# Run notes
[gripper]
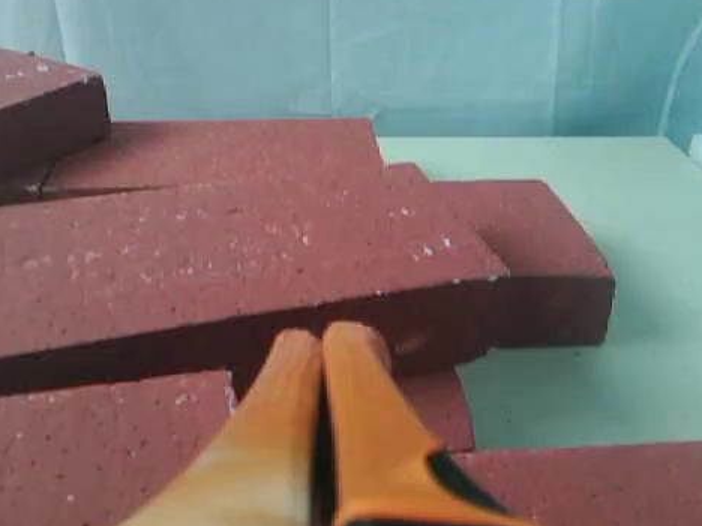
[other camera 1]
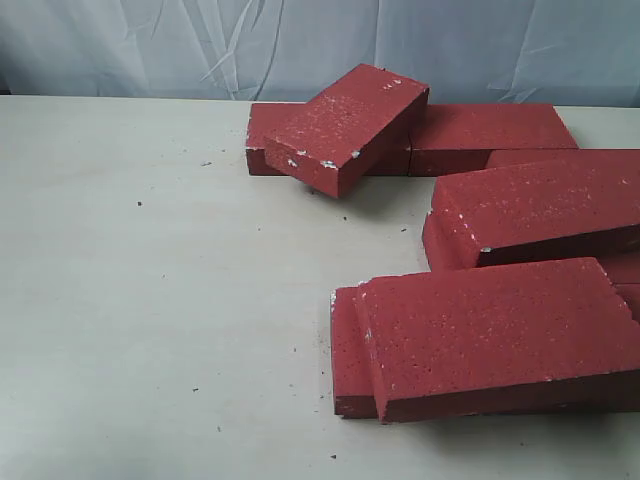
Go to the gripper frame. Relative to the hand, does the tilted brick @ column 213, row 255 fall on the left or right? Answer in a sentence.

Relative to my fingers, the tilted brick @ column 213, row 255 is on my left.

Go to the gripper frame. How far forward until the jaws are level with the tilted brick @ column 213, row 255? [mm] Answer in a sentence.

Looking down the gripper's axis, the fingertips are behind the tilted brick @ column 213, row 255 by 210 mm.

